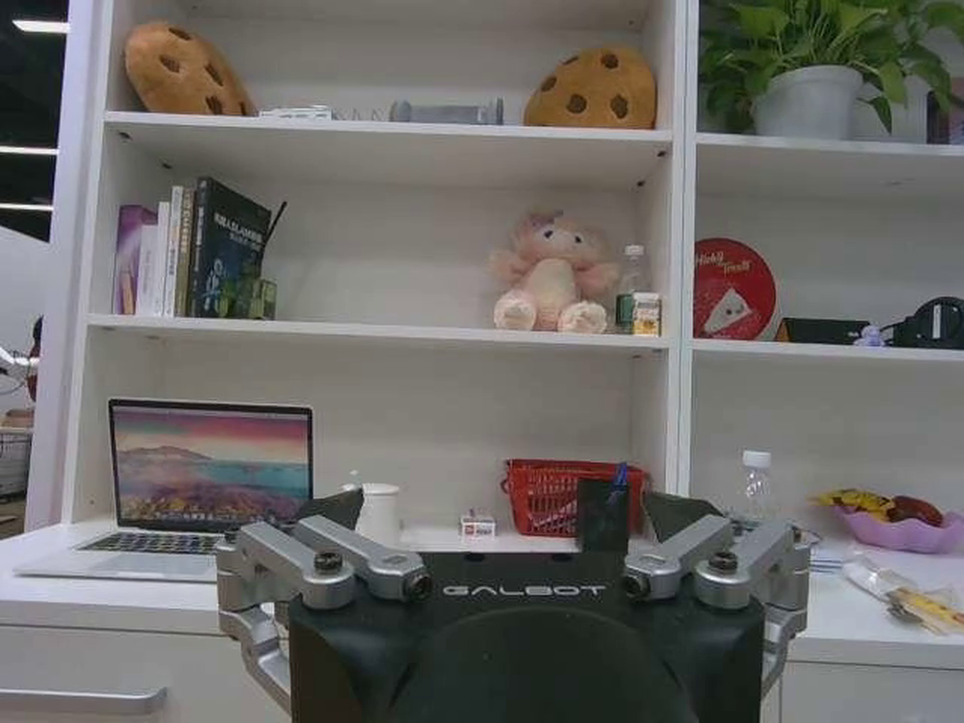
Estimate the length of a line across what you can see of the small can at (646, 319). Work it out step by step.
Physical size ≈ 7.5 cm
Opposite edges: (646, 292), (646, 336)
Size in pixels = 336 - 292 = 44 px
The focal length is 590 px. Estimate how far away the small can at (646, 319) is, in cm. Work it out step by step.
Depth = focal length · physical size / size in pixels = 590 · 7.5 / 44 = 100.6 cm
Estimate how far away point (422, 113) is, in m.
1.044
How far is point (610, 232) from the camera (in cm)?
120.8
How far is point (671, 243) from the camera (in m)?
0.975
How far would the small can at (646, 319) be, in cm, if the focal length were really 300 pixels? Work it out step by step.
Depth = focal length · physical size / size in pixels = 300 · 7.5 / 44 = 51.1 cm
